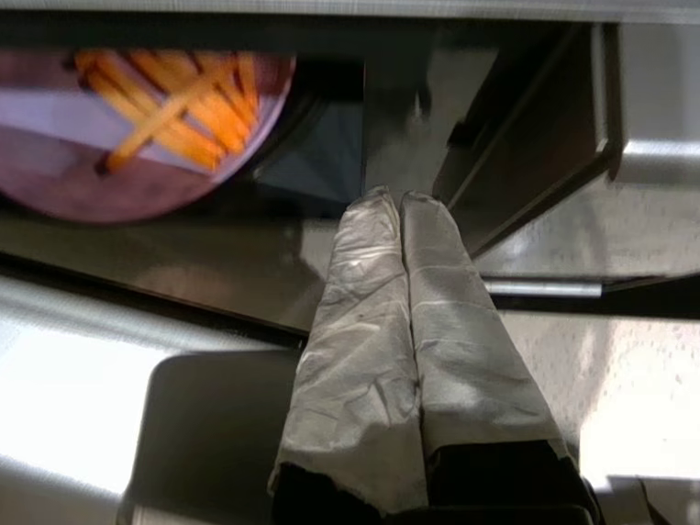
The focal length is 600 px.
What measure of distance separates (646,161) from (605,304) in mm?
300

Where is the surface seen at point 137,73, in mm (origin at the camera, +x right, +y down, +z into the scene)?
(-119, -106, 328)

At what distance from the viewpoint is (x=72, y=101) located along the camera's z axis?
0.33 m

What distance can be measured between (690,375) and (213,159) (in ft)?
1.07

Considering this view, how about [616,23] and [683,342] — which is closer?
[616,23]

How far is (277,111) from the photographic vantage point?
322 mm

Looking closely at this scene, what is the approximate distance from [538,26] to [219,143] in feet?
0.77

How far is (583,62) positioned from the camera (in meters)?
0.12

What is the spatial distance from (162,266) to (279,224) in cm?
8.2

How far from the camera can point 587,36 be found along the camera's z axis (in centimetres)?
11.8

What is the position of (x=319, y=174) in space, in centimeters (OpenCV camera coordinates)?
(-1.9, -5.4, 36.7)

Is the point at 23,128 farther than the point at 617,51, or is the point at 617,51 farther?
the point at 23,128

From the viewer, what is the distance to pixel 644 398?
1.261ft

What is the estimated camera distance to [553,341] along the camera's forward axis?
1.275ft

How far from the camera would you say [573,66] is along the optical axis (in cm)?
12.5

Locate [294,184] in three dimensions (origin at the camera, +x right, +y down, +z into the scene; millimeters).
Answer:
(-34, -47, 361)

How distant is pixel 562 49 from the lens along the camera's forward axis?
0.410ft

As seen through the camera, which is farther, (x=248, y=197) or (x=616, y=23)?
(x=248, y=197)

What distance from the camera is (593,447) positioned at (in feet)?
1.25
